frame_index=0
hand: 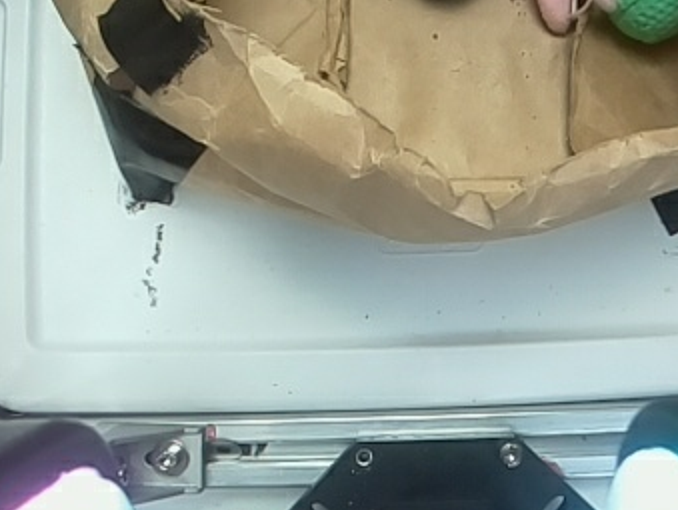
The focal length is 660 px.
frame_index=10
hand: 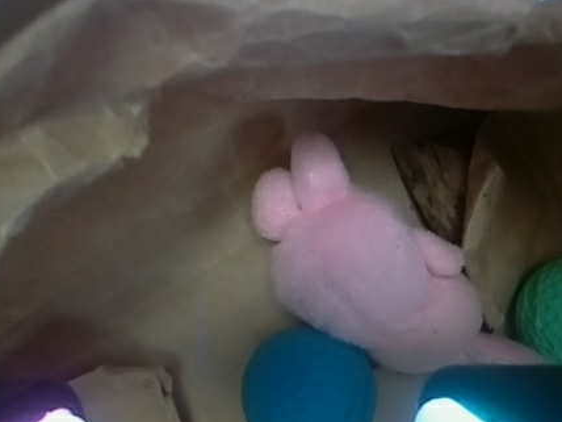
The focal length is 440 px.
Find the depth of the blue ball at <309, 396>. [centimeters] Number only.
11.1
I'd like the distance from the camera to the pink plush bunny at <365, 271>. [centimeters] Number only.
10.6
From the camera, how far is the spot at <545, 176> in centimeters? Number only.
14.7
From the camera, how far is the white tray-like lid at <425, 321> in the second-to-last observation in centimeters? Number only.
28.4
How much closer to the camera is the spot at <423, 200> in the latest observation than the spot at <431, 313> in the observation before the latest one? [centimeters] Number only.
14.5
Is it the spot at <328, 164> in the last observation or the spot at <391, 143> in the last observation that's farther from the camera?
spot at <391, 143> in the last observation
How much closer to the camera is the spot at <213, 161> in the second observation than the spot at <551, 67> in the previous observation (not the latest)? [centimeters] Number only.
16.1
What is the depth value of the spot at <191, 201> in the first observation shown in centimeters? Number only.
29.1
